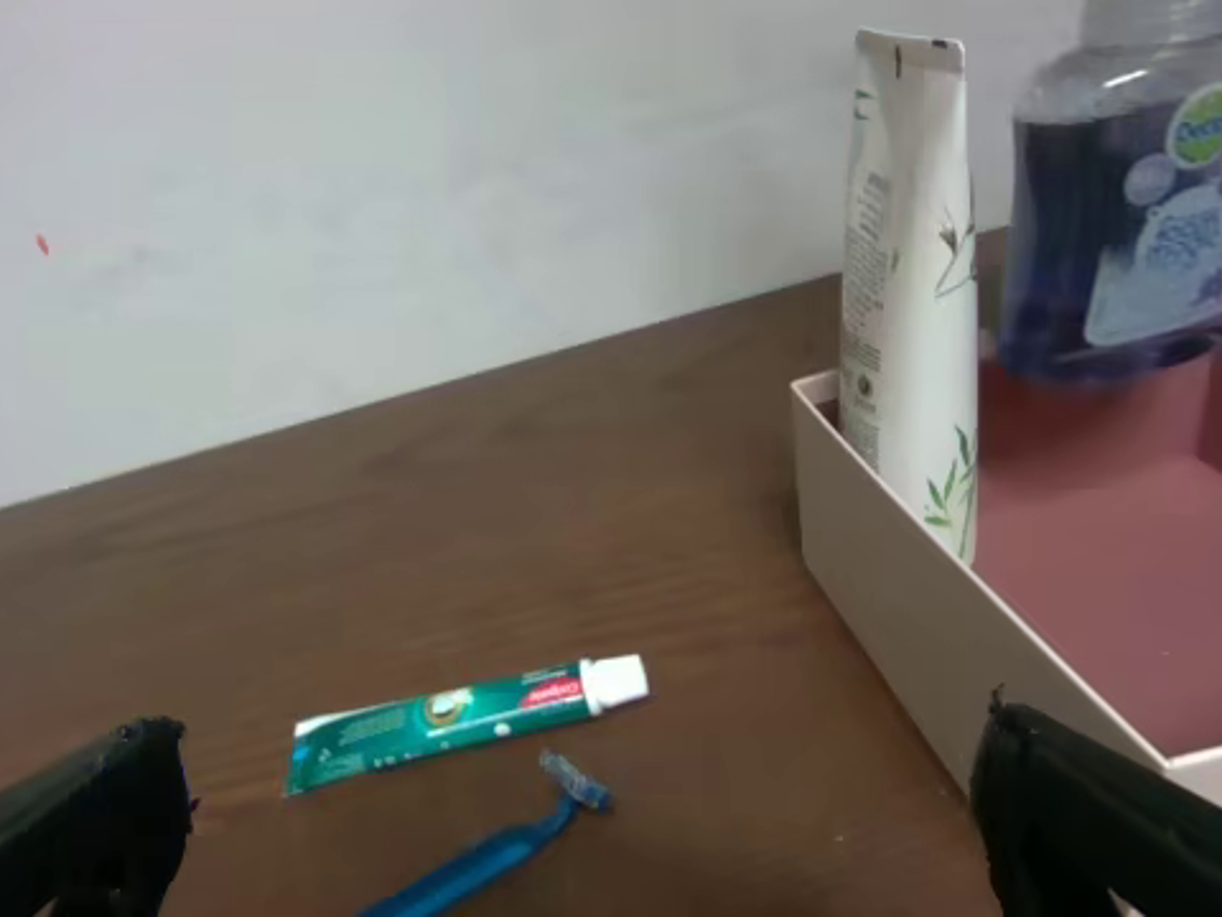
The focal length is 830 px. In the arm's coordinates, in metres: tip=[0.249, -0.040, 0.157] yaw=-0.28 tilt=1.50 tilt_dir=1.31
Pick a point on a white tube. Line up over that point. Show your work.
White tube: pixel (910, 202)
Going straight down, the gripper lands: below the image
Gap right in the image ≈ 0.100 m
Gap up in the image ≈ 0.174 m
Image right, in the arm's axes = (cos(yaw), sin(yaw)) = (cos(-0.28), sin(-0.28)) = (0.961, -0.276)
Image up, in the arm's axes = (-sin(yaw), cos(yaw)) = (0.276, 0.961)
Move = gap right × image right + gap up × image up = 0.100 × (0.961, -0.276) + 0.174 × (0.276, 0.961) = (0.144, 0.140) m
New position = tip + move = (0.249, -0.040) + (0.144, 0.140) = (0.393, 0.100) m
Distance to move = √(0.144² + 0.140²) = 0.201 m
Lined up before the move (within 0.02 m)? 0.201 ≥ 0.02, so no
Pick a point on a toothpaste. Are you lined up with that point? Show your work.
Toothpaste: pixel (350, 742)
Going straight down, the gripper lands: below the image
Gap right in the image ≈ -0.115 m
Gap up in the image ≈ 0.157 m
Image right, in the arm's axes = (cos(yaw), sin(yaw)) = (cos(-0.28), sin(-0.28)) = (0.961, -0.276)
Image up, in the arm's axes = (-sin(yaw), cos(yaw)) = (0.276, 0.961)
Move = gap right × image right + gap up × image up = -0.115 × (0.961, -0.276) + 0.157 × (0.276, 0.961) = (-0.067, 0.183) m
New position = tip + move = (0.249, -0.040) + (-0.067, 0.183) = (0.182, 0.143) m
Distance to move = √((-0.067)² + 0.183²) = 0.195 m
Lined up (within 0.02 m)? 0.195 ≥ 0.02, so no
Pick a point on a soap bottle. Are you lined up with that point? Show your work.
Soap bottle: pixel (1149, 113)
Going straight down, the gripper lands: below the image
Gap right in the image ≈ 0.168 m
Gap up in the image ≈ 0.183 m
Image right, in the arm's axes = (cos(yaw), sin(yaw)) = (cos(-0.28), sin(-0.28)) = (0.961, -0.276)
Image up, in the arm's axes = (-sin(yaw), cos(yaw)) = (0.276, 0.961)
Move = gap right × image right + gap up × image up = 0.168 × (0.961, -0.276) + 0.183 × (0.276, 0.961) = (0.212, 0.129) m
New position = tip + move = (0.249, -0.040) + (0.212, 0.129) = (0.461, 0.089) m
Distance to move = √(0.212² + 0.129²) = 0.248 m
Lined up (within 0.02 m)? 0.248 ≥ 0.02, so no
